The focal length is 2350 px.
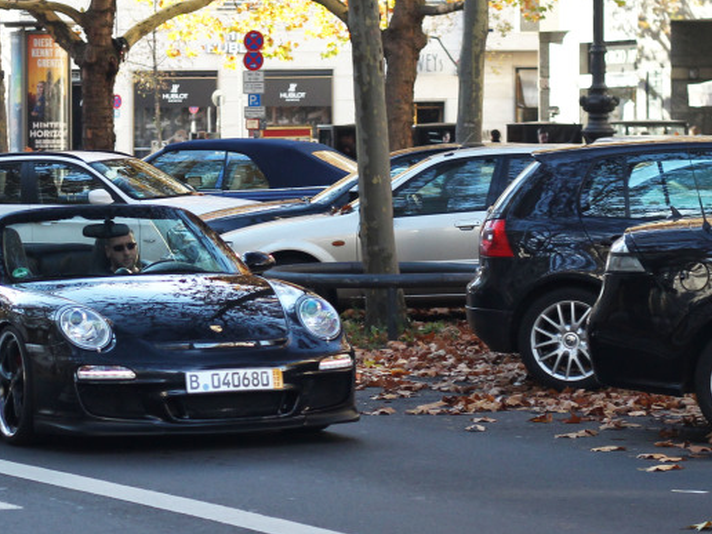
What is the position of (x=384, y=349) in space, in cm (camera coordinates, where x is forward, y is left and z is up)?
(1834, -22, -64)

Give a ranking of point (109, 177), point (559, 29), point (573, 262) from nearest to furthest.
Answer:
point (573, 262)
point (109, 177)
point (559, 29)

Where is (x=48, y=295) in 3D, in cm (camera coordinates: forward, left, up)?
(1238, 163, -15)

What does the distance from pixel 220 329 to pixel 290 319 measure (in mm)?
470

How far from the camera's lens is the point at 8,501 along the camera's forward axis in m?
10.4

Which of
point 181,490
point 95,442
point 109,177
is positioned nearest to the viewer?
point 181,490

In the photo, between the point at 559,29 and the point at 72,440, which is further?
the point at 559,29

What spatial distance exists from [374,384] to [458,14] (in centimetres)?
5793

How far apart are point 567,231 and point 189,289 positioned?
3.83m

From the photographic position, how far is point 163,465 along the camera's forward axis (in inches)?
461

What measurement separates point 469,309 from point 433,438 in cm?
304

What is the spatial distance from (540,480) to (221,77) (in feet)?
220

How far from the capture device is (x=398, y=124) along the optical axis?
121 feet

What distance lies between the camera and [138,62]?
259ft

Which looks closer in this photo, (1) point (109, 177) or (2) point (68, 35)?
(1) point (109, 177)

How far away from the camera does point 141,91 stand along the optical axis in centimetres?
7773

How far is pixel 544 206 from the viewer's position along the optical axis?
51.6 ft

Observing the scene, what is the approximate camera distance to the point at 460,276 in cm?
1896

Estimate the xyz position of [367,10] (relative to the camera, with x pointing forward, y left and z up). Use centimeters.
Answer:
(1926, -9, 209)

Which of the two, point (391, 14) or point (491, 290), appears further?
point (391, 14)

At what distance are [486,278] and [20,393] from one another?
447cm

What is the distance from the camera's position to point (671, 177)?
15.5 meters

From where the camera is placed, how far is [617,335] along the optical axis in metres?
13.0
